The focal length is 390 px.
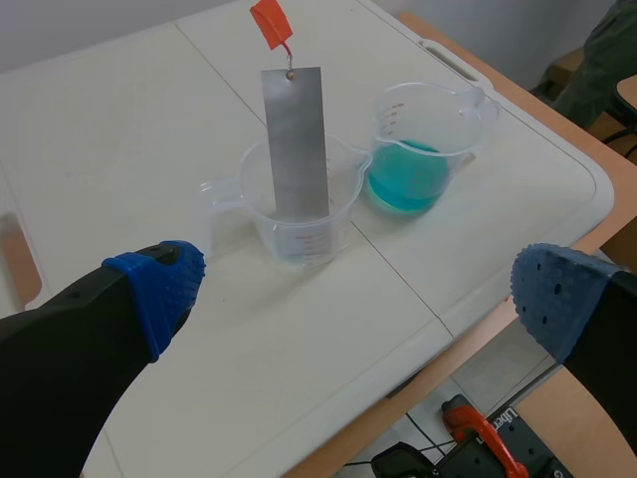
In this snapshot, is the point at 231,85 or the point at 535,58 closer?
the point at 231,85

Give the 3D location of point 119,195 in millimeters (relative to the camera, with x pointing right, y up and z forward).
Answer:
(-195, 49, 376)

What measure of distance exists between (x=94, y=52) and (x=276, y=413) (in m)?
0.493

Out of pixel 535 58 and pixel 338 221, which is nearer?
pixel 338 221

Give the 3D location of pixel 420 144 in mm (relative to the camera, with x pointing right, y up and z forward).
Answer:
(100, 104, 398)

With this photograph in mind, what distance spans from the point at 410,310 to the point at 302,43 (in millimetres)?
394

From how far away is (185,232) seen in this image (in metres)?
0.358

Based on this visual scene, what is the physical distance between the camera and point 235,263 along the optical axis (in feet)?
1.128

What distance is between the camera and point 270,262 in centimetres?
34.6

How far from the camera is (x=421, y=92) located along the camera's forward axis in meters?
0.363

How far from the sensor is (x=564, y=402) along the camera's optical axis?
492 millimetres

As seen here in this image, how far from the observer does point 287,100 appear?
0.930 feet

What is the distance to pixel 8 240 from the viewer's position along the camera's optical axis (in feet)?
1.139

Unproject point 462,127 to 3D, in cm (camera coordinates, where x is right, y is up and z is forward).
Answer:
(13.4, 11.3, 37.1)

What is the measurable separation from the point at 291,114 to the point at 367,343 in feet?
0.611

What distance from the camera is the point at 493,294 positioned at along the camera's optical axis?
33.9cm

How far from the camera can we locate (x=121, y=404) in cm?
27.6

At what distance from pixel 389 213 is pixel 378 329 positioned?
119mm

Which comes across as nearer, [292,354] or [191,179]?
[292,354]

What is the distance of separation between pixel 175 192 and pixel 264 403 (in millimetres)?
218

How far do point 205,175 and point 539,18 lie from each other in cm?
137.2

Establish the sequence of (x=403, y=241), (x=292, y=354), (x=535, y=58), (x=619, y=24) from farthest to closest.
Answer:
(x=535, y=58), (x=619, y=24), (x=403, y=241), (x=292, y=354)

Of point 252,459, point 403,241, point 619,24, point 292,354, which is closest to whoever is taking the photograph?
point 252,459
